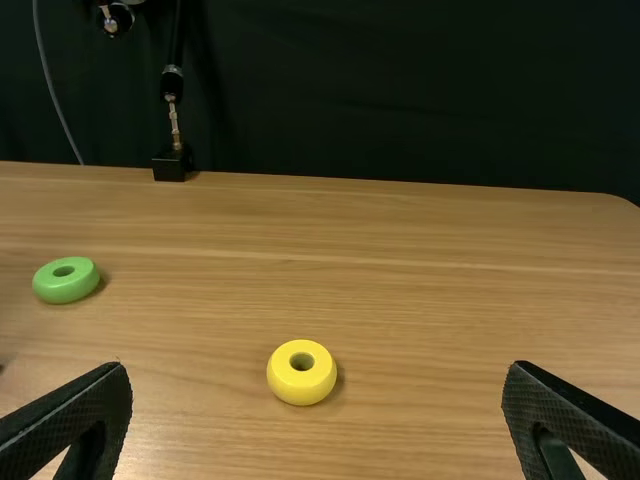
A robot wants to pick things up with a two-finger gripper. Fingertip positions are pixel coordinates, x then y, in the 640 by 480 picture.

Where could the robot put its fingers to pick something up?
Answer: [[252, 378], [350, 381]]

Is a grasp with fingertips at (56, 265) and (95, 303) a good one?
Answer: Yes

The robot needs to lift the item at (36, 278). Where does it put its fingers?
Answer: [[22, 300], [111, 272]]

